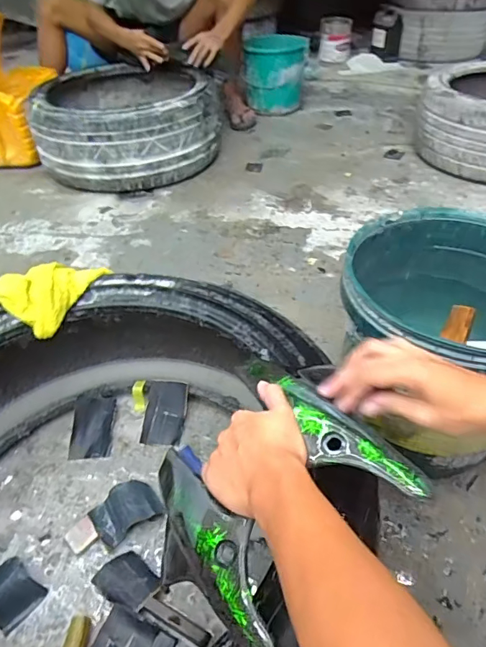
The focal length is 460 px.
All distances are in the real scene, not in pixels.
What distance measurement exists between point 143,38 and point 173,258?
3.004 ft

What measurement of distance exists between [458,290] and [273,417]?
19.21 inches

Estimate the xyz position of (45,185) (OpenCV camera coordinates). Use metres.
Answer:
(-0.692, -0.485, 1.606)

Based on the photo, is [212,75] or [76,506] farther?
[212,75]

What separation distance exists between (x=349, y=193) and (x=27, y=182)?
3.687 feet

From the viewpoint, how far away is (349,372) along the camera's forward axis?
1.419 feet

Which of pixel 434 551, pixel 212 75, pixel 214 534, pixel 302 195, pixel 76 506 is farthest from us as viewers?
pixel 212 75

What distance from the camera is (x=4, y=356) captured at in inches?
31.22

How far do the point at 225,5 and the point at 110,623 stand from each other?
77.62 inches

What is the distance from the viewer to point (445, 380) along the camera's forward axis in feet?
1.24

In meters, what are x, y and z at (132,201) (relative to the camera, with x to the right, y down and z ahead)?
(-0.355, -0.393, 1.474)

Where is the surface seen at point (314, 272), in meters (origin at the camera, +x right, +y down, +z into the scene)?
(0.180, -0.129, 1.149)

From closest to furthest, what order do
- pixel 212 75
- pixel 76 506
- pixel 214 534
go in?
pixel 214 534 → pixel 76 506 → pixel 212 75

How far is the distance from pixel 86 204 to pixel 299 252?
719 mm

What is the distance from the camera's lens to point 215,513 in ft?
1.34

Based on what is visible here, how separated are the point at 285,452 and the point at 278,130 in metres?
1.77

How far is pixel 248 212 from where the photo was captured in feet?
4.59

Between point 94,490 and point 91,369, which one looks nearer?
point 94,490

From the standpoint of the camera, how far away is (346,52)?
2532 millimetres

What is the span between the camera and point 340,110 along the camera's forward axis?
204.2 cm

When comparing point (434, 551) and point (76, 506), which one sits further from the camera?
point (76, 506)

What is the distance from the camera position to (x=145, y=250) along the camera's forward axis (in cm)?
125.7

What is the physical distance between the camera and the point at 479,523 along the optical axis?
26.65 inches
